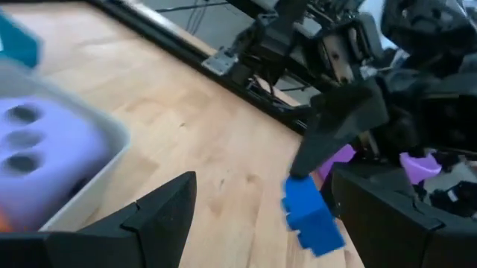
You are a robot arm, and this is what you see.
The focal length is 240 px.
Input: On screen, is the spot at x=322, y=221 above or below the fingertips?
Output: below
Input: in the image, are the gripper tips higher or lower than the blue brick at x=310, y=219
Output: higher
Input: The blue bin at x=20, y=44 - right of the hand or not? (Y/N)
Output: N
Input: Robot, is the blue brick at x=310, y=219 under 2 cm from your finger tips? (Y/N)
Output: N
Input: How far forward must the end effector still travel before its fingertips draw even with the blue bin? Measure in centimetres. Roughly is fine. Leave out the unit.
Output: 17
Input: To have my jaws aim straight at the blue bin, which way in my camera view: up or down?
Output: up
